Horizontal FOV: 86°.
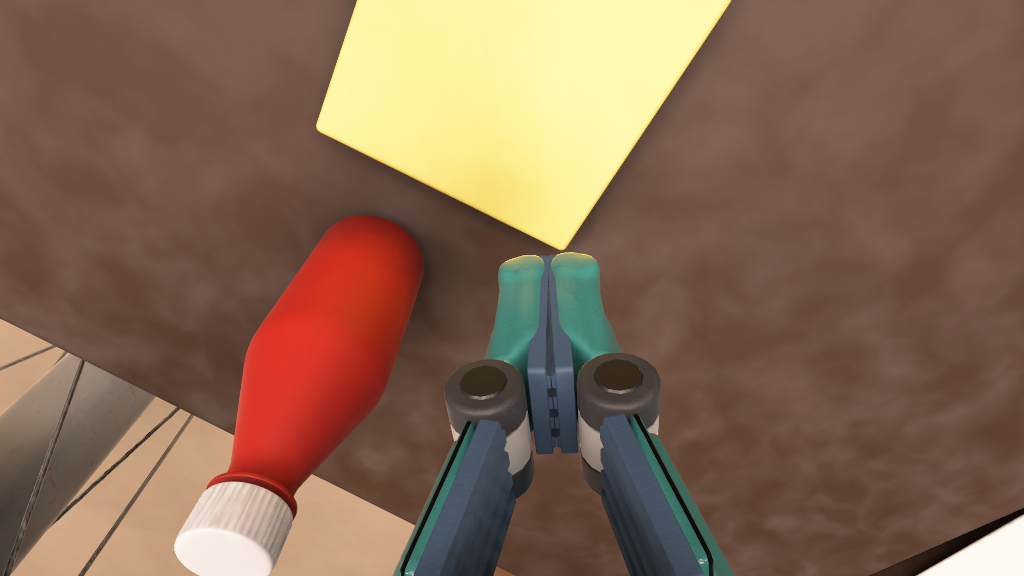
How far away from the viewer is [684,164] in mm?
264

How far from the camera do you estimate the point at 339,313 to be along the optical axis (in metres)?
0.214

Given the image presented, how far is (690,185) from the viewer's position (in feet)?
0.883

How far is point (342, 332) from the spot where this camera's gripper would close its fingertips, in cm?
10.4

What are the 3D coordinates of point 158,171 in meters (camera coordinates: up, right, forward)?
(0.058, -0.177, 0.277)

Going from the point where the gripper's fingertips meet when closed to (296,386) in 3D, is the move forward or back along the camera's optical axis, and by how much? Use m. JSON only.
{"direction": "forward", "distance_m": 0.055}

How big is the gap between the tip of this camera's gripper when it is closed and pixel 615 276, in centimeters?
17.0

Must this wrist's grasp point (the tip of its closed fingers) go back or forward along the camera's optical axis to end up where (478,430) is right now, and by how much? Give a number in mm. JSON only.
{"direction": "back", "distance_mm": 43}

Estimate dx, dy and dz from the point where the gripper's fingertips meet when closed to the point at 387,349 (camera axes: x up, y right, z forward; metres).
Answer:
(-0.016, -0.060, 0.091)

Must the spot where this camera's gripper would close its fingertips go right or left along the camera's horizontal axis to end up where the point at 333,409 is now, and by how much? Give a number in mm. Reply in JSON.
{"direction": "left", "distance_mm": 72}

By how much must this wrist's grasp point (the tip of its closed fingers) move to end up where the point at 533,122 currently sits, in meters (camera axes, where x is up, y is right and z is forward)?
(0.081, 0.000, 0.106)

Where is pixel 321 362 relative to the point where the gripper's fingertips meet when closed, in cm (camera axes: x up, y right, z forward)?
(-1.8, -7.8, 6.3)

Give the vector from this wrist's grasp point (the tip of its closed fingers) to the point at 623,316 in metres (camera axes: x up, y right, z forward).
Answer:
(-0.007, 0.053, 0.177)

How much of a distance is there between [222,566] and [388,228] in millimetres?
162

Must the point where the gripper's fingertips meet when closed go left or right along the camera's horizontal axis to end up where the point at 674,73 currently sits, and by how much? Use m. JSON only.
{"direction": "right", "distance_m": 0.057}

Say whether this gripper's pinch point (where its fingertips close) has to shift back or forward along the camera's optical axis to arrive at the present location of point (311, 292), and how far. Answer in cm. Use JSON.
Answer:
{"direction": "forward", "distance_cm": 8.6}

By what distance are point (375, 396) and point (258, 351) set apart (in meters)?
0.046

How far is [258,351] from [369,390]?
43mm

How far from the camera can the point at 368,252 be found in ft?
0.831

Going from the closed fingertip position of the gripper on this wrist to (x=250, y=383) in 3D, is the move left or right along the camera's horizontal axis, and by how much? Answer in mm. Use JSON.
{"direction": "left", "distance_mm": 102}
